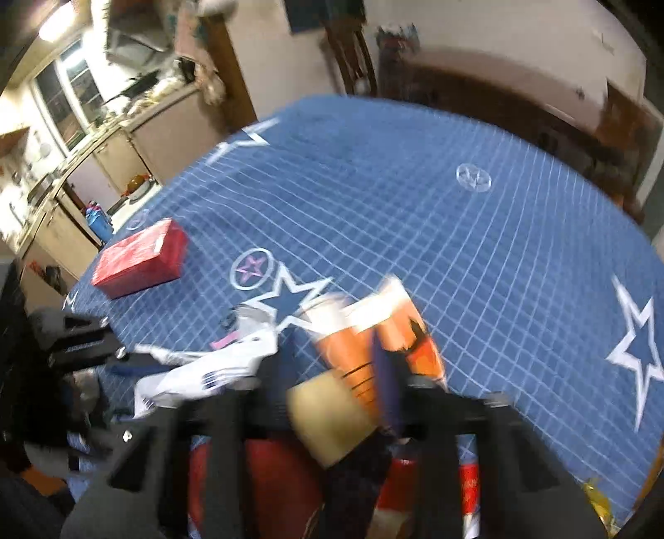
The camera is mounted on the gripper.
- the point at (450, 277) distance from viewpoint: 17.7 centimetres
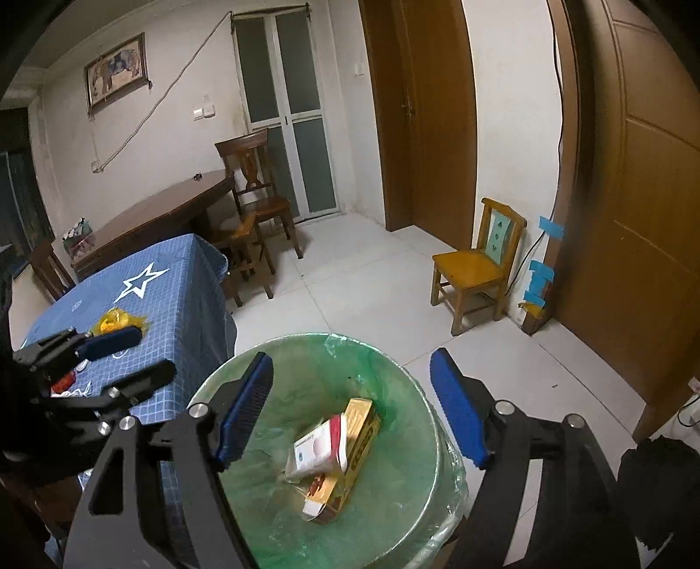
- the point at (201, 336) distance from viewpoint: 37.2 centimetres
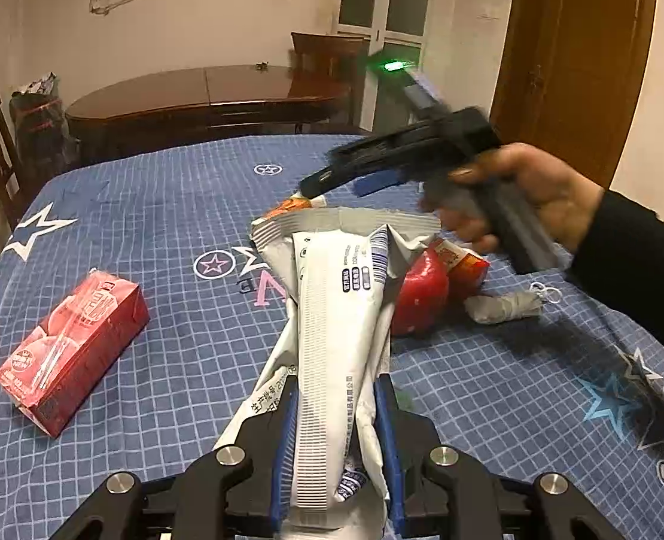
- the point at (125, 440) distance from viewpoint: 19.3 centimetres
